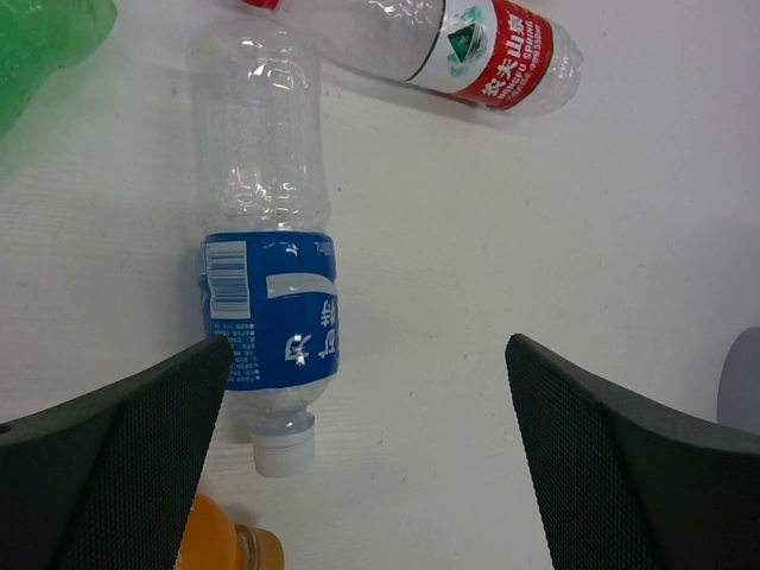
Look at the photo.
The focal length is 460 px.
> Does the end effector need a leftward or rightward shift to align with the green bottle at 49,36?
Options: right | left
left
> Do we move right or left to line up with the blue label at 267,282?
Options: right | left
left
> Does the orange bottle at 215,543 lie left or right of the jaws?
Options: left | right
left
> left or right of the gripper, the blue-labelled bottle at 267,254?
Options: right | left
left
